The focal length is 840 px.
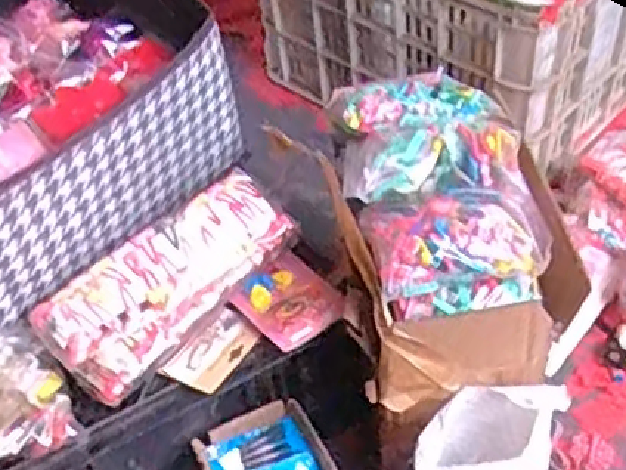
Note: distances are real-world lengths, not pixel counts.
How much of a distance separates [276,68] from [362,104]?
1.962 ft

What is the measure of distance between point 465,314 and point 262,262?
7.82 inches

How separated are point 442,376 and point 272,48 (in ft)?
2.403

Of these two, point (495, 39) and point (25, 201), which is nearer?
point (25, 201)

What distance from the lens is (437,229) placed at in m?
0.679

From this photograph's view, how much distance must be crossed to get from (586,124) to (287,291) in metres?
0.601

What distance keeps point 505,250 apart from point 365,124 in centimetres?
17.0

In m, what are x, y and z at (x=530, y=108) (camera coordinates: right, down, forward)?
(0.262, -0.152, 1.006)

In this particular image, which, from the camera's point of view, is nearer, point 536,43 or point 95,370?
point 95,370

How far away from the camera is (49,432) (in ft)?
2.222

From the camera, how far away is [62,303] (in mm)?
704

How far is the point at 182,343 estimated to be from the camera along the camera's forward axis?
0.748 m

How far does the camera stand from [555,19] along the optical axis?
91.9cm

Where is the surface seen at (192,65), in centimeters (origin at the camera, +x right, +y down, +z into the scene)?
(-10.7, -15.1, 75.7)

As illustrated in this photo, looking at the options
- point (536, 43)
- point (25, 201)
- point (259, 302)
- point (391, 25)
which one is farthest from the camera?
point (391, 25)

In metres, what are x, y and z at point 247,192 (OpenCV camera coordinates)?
(-0.060, -0.038, 0.771)

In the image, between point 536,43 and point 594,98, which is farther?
point 594,98

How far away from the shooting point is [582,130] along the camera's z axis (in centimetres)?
116.5

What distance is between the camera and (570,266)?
2.226ft

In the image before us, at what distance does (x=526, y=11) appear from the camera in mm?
917

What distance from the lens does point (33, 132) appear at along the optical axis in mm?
716

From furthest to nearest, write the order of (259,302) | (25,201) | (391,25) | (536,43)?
(391,25), (536,43), (259,302), (25,201)

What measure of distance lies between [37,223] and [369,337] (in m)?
0.286
